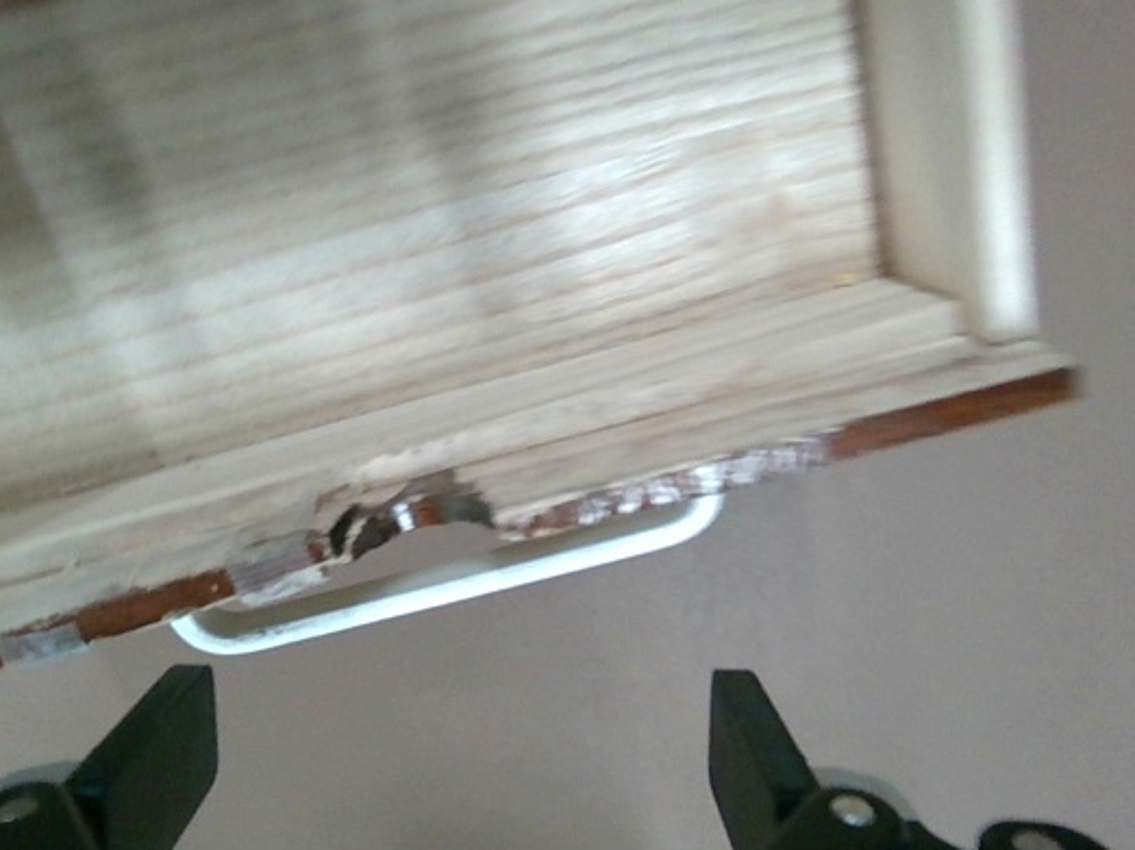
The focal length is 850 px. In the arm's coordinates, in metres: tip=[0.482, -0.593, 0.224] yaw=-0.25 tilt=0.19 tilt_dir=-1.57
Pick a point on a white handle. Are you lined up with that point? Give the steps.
White handle: pixel (466, 575)
Where the gripper would land: (466, 509)
Error right in the picture ≈ -0.001 m
Error up in the picture ≈ -0.012 m
Picture right, in the arm's axes = (cos(yaw), sin(yaw)) = (cos(-0.25), sin(-0.25)) = (0.969, -0.247)
Picture up, in the arm's axes = (-sin(yaw), cos(yaw)) = (0.247, 0.969)
Move = error right × picture right + error up × picture up = -0.001 × (0.969, -0.247) + (-0.012) × (0.247, 0.969) = (-0.004, -0.011) m
New position = tip + move = (0.482, -0.593) + (-0.004, -0.011) = (0.478, -0.604) m
Distance to move = √((-0.004)² + (-0.011)²) = 0.012 m
Lined up (within 0.02 m)? 0.012 < 0.02, so yes
